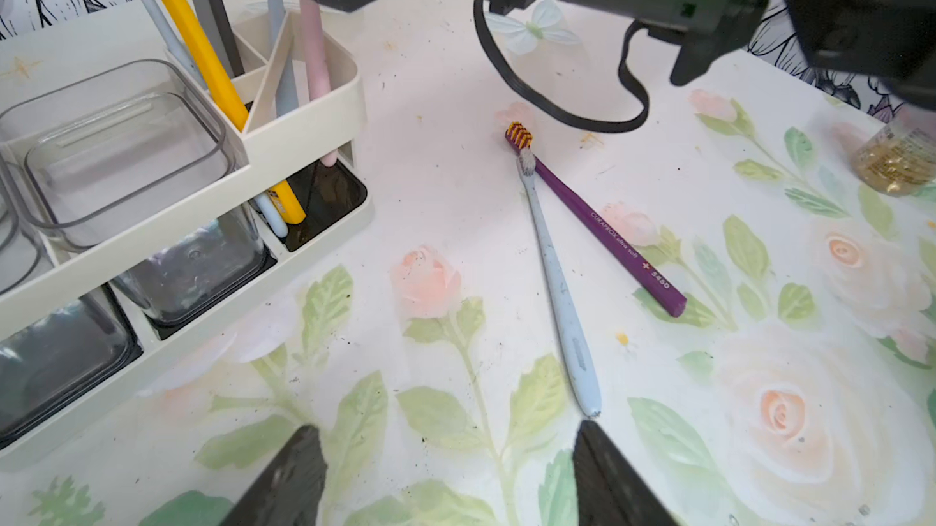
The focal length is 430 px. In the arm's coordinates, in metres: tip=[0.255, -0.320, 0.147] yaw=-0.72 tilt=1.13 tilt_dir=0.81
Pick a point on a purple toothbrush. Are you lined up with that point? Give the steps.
Purple toothbrush: at (666, 294)
Where the gripper would land if lowered vertically: (427, 510)
Error right in the image ≈ 0.155 m
Error up in the image ≈ 0.110 m
Image right, in the arm's axes = (cos(yaw), sin(yaw)) = (cos(-0.72), sin(-0.72)) = (0.752, -0.659)
Image up, in the arm's axes = (-sin(yaw), cos(yaw)) = (0.659, 0.752)
Move = error right × image right + error up × image up = 0.155 × (0.752, -0.659) + 0.110 × (0.659, 0.752) = (0.189, -0.019) m
Goal = tip + move = (0.255, -0.320) + (0.189, -0.019) = (0.444, -0.339) m
Length of the move = √(0.189² + (-0.019)²) = 0.190 m
Lined up (within 0.02 m)? 0.190 ≥ 0.02, so no
